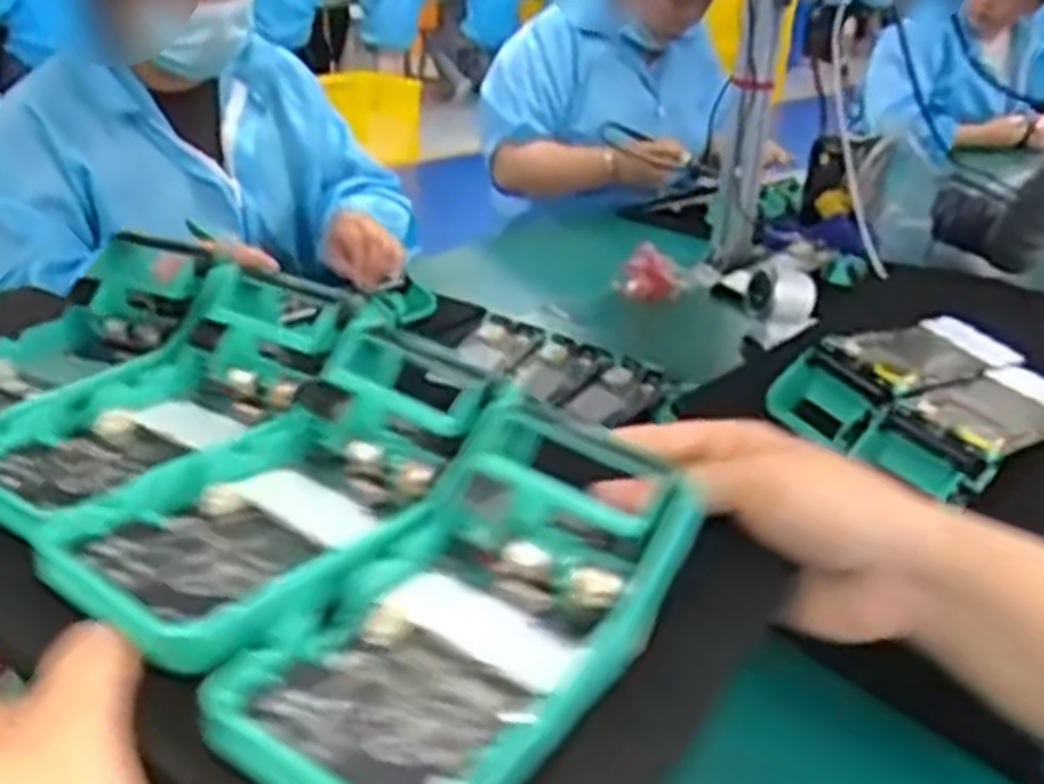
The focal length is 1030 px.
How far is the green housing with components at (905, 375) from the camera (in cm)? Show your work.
Endpoints: (777, 421), (972, 326)
Physical size ≈ 15.2 cm
Size in the image = √((972 - 777)² + (421 - 326)²) = 217 px
Depth = focal length × physical size / size in the image = 1030 × 15.2 / 217 = 72.1 cm
